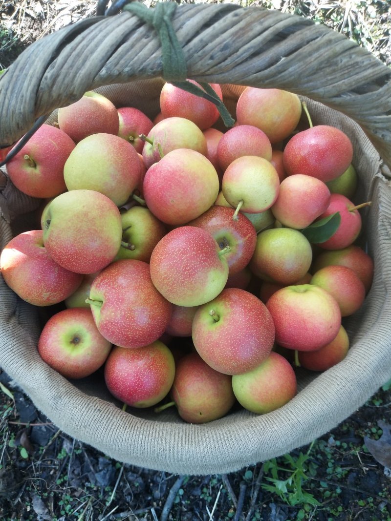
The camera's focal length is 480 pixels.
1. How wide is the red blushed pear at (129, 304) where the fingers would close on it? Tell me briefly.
Something like 6.2 centimetres.
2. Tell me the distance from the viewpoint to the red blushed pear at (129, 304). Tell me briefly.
Its depth is about 33.4 centimetres.
